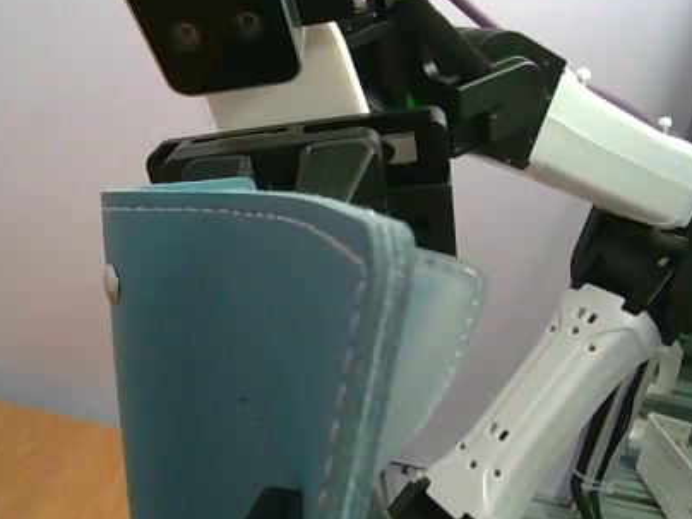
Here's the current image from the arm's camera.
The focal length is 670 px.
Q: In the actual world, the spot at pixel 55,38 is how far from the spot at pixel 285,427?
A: 694 mm
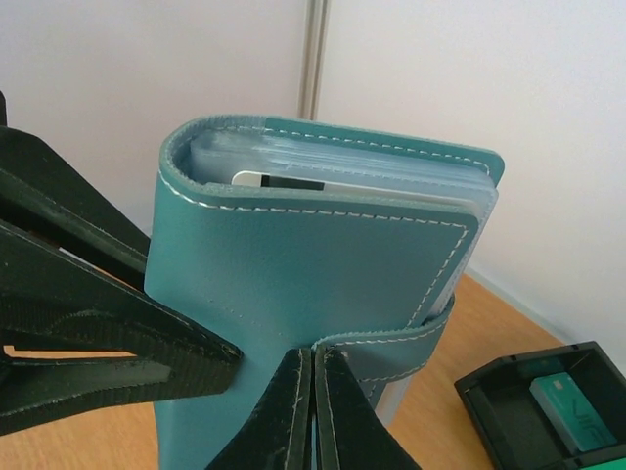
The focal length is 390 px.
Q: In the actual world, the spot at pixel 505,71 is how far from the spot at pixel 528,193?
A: 170 mm
